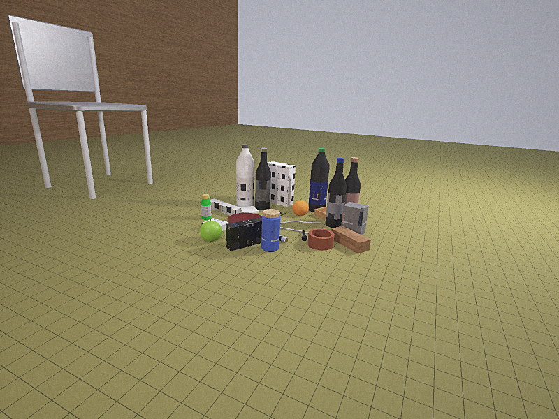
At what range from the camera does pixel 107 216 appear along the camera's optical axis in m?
1.42

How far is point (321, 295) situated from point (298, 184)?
1241 mm

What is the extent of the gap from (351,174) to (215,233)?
0.63 m

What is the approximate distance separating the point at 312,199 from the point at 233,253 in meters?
0.59

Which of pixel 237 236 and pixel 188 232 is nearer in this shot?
pixel 237 236

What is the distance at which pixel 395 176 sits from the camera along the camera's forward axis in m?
2.45

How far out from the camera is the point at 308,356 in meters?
0.69

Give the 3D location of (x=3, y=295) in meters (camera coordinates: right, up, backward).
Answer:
(-0.737, -0.231, -0.849)

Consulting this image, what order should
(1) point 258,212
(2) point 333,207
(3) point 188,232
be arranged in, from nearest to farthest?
(3) point 188,232, (2) point 333,207, (1) point 258,212

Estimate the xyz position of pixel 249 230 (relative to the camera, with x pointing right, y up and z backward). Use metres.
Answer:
(-0.109, -0.076, -1.171)

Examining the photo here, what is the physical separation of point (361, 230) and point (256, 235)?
440 mm

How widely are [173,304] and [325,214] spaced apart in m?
0.84

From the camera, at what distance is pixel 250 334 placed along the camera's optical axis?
0.75 metres

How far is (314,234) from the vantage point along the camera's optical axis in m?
1.25

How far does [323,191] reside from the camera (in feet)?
5.09

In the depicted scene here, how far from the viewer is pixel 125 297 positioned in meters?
0.86

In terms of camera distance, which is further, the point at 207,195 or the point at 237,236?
the point at 207,195

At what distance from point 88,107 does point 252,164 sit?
829 millimetres

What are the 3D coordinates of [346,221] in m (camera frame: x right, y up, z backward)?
(0.279, -0.051, -1.328)

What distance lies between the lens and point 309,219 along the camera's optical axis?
4.877ft

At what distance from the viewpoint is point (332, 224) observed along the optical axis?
1.40m

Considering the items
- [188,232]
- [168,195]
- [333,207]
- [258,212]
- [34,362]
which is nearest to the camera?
[34,362]

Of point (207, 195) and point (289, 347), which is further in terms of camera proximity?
point (207, 195)
